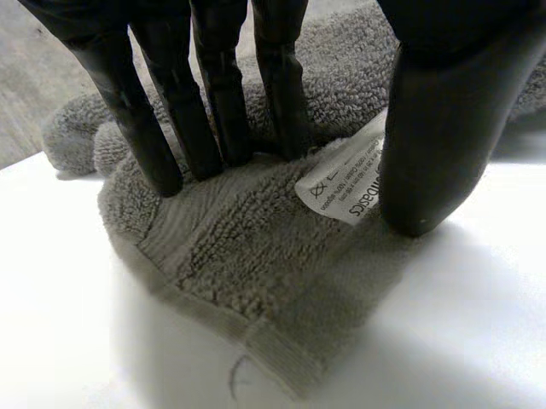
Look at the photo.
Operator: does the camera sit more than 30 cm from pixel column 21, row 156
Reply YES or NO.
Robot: YES.
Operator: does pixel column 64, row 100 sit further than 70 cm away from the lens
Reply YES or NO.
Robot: NO.
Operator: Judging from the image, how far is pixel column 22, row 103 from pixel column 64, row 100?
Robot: 5.5 cm.
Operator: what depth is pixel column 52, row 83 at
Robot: 51.0 cm.
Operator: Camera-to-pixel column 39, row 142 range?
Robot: 51.2 cm.
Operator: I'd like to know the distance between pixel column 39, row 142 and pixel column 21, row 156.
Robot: 3.2 cm.
